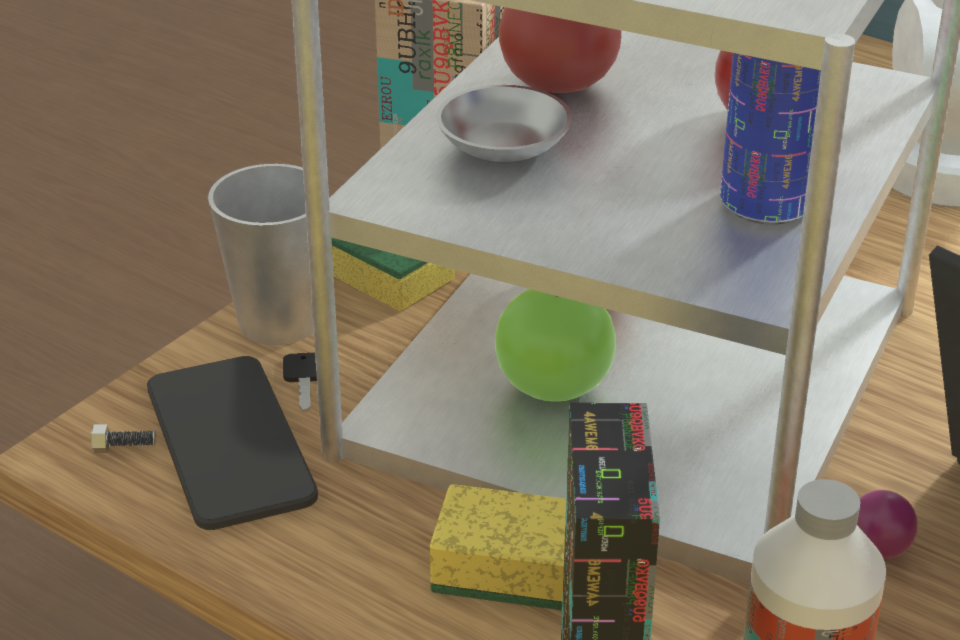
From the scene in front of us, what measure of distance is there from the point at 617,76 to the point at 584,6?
281 millimetres

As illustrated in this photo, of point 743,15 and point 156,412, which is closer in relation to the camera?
point 743,15

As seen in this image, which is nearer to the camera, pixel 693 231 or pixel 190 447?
pixel 693 231

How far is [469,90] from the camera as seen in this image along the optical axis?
3.487 feet

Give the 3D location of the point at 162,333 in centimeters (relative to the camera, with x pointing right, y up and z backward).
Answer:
(-41.0, -1.7, -225.3)

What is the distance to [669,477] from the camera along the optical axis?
41.24 inches

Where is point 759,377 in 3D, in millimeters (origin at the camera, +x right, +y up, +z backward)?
(181, -37, -1130)

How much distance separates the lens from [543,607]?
97.9 centimetres

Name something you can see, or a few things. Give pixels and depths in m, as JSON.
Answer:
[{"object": "bottle", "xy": [816, 572], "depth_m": 0.846}, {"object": "cup", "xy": [265, 250], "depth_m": 1.132}]

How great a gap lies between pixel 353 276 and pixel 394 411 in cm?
16.6

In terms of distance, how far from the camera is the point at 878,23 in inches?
61.73

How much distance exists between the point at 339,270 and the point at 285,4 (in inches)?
75.48

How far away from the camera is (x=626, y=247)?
0.955 meters

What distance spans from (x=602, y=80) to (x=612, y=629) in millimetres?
417

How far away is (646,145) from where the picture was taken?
3.438 feet

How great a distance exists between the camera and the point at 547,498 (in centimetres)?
100.2

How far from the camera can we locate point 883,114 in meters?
1.080

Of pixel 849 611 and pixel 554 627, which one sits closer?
pixel 849 611
